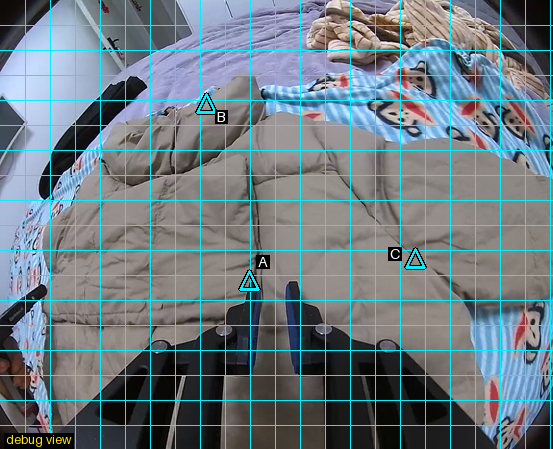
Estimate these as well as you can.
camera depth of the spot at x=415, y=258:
122 millimeters
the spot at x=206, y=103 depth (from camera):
198 millimeters
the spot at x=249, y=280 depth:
147 millimeters
